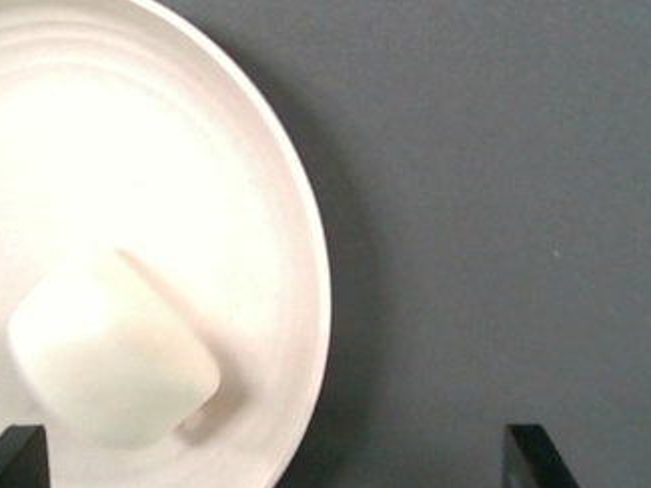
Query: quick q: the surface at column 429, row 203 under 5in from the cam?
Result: No
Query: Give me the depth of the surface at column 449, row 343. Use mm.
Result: ~246mm
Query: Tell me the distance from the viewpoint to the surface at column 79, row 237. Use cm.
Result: ~26.1cm
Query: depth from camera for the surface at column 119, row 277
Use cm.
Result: ~23.7cm
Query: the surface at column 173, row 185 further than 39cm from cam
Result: No
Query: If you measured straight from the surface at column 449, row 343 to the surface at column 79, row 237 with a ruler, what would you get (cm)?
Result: ~12.7cm
